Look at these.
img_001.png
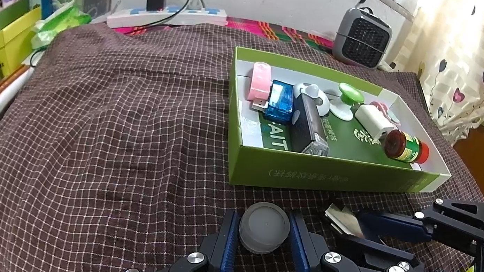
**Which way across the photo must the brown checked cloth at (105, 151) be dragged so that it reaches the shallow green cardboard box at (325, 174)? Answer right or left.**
right

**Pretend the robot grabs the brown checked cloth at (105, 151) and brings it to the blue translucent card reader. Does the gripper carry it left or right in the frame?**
right

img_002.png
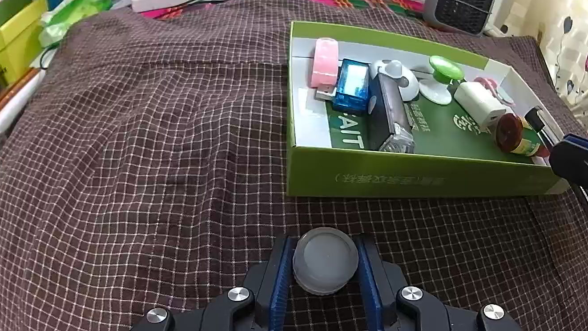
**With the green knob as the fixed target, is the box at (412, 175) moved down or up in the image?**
up

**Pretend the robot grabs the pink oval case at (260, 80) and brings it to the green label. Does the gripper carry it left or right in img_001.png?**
right

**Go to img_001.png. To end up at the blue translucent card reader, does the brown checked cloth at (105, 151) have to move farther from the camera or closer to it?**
farther

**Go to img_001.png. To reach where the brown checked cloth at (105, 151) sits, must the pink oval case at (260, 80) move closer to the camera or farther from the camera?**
closer

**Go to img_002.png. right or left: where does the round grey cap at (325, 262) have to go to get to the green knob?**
right

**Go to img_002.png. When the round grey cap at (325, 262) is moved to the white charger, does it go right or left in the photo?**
right

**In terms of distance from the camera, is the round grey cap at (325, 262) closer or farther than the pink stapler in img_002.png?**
closer

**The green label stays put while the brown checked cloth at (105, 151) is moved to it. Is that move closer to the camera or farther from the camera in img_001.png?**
farther

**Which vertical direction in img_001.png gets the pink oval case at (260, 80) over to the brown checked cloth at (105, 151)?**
down

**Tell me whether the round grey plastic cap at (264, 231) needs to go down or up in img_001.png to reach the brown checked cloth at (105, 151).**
up

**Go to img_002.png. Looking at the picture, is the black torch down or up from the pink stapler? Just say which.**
down

